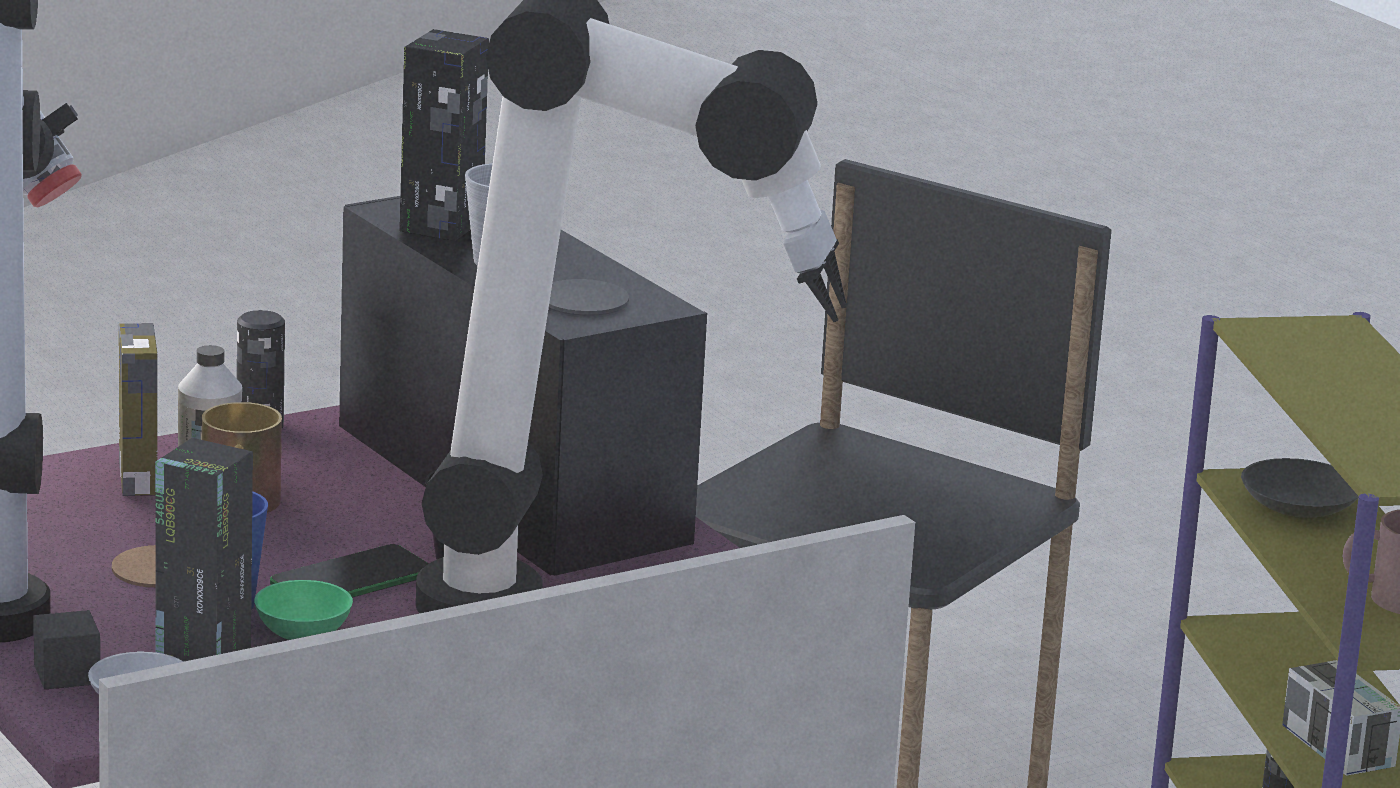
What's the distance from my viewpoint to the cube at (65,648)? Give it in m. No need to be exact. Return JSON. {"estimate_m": 3.7}
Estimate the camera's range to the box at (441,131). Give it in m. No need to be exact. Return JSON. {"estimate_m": 4.1}
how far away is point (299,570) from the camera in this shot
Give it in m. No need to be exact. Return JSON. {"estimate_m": 4.0}
